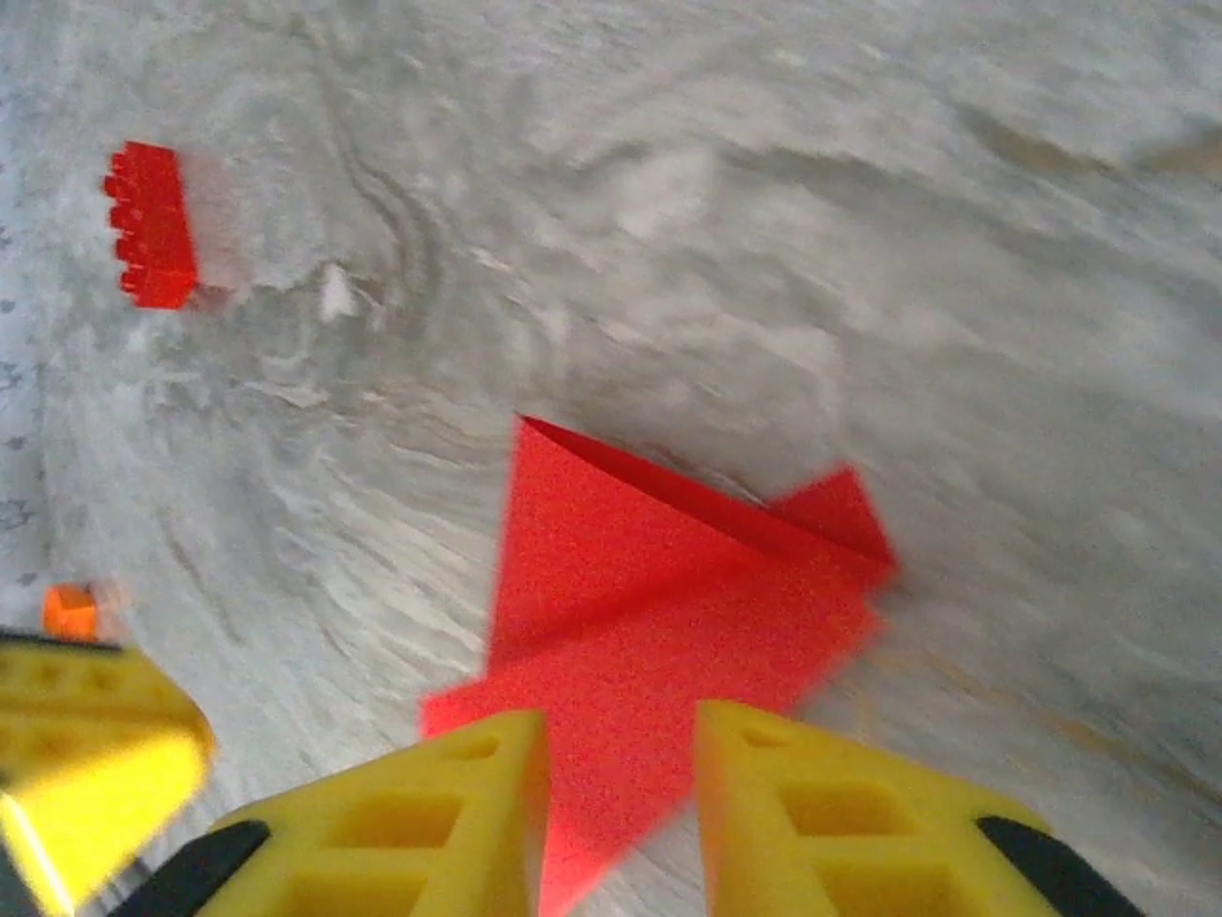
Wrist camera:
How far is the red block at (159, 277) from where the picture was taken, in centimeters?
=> ~31.1 cm
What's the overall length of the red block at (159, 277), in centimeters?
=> ~7.1 cm
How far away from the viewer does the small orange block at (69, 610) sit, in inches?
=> ~19.6 in
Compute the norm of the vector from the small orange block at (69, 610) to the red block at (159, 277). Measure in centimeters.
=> ~31.1 cm
